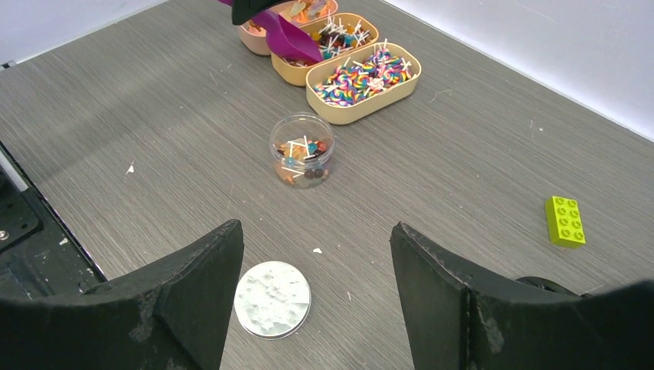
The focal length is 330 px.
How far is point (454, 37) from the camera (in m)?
0.661
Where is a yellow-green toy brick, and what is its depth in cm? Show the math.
Position in the image: (566, 234)
Endpoints: (560, 197), (569, 248)
Size in pixels = √((569 - 560)² + (248 - 197)²) = 52 px
Real size ≈ 6.7 cm
Depth = focal length × real size / size in pixels = 330 × 6.7 / 52 = 42.5 cm
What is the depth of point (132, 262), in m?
0.386
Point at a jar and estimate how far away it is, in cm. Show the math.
Position in the image: (303, 135)
Endpoints: (302, 112), (302, 188)
Size in pixels = 188 - 112 = 76 px
Real size ≈ 10.1 cm
Depth = focal length × real size / size in pixels = 330 × 10.1 / 76 = 43.9 cm
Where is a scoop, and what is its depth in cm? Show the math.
Position in the image: (291, 44)
Endpoints: (276, 54), (295, 26)
Size in pixels = √((295 - 276)² + (54 - 26)²) = 34 px
Real size ≈ 5.0 cm
Depth = focal length × real size / size in pixels = 330 × 5.0 / 34 = 48.5 cm
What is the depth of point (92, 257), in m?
0.386
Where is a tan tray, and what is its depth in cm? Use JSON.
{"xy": [337, 115], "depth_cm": 49.2}
